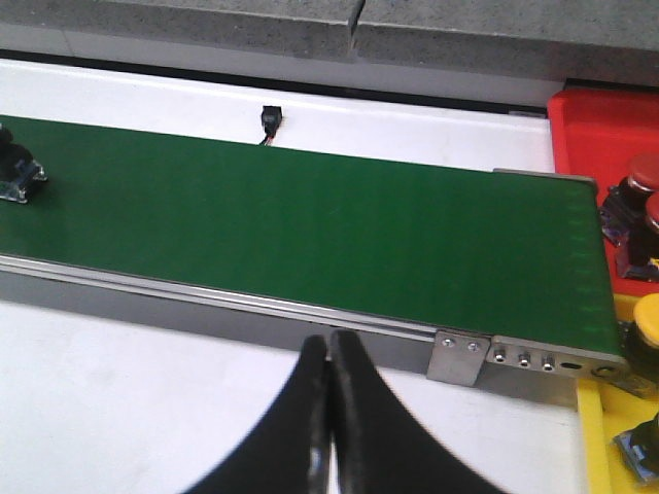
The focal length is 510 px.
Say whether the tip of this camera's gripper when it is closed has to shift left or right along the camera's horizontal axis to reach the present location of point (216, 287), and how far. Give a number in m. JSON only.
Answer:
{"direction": "left", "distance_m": 0.077}

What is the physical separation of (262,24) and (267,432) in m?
0.524

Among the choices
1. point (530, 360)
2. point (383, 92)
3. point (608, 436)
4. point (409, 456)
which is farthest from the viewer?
point (383, 92)

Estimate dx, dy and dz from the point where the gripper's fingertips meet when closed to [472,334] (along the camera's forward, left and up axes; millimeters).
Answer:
(199, -87, -30)

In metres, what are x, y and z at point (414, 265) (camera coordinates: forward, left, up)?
(0.349, -0.061, -0.021)

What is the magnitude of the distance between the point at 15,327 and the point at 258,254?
214 millimetres

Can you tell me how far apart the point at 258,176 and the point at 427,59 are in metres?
0.236

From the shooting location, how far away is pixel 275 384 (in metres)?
0.372

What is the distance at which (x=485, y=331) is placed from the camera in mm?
315

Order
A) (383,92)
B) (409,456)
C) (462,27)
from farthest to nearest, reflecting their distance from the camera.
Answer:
1. (383,92)
2. (462,27)
3. (409,456)

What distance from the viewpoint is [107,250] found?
14.41 inches

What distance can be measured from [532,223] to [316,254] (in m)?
0.158

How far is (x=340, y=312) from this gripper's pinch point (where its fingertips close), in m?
0.214

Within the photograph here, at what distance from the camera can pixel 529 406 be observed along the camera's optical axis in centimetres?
35.3

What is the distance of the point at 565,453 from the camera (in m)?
0.332

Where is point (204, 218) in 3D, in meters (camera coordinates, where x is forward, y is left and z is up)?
(0.382, 0.092, 0.012)

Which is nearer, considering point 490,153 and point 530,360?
point 530,360

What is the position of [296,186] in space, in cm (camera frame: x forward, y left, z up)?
(40.1, 2.4, 3.8)

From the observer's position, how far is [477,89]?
551mm

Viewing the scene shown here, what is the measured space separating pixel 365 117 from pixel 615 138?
0.259 metres

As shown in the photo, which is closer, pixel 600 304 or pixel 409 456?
pixel 409 456

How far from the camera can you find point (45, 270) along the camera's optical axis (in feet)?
1.204

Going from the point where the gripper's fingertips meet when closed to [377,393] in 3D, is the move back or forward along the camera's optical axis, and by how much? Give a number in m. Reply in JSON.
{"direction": "back", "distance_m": 0.032}

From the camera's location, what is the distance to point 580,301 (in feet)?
1.072

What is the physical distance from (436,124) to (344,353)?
49.0 centimetres

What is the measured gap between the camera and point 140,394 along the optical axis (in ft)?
1.212

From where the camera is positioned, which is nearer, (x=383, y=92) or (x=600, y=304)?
(x=600, y=304)
